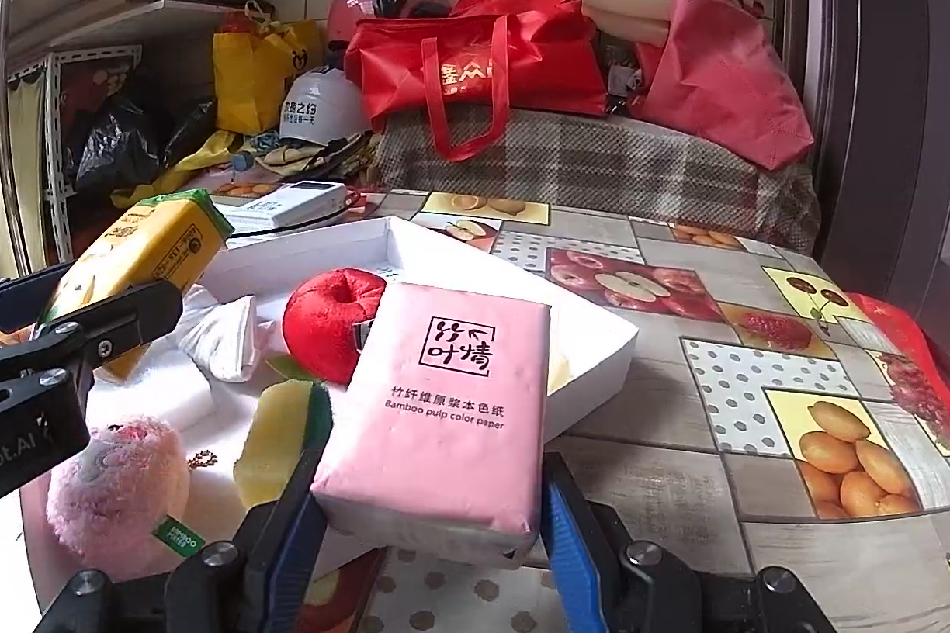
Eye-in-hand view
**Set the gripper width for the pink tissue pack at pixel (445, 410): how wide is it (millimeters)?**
Close to 50 mm.

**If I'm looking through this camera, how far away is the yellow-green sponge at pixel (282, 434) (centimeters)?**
Somewhere near 16.6 cm.

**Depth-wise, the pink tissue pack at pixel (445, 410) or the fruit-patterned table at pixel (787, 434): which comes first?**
Going with the pink tissue pack.

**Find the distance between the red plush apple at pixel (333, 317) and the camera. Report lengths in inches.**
I'd say 9.3 in.

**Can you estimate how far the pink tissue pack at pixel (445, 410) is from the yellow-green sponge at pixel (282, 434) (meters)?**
roughly 0.083 m

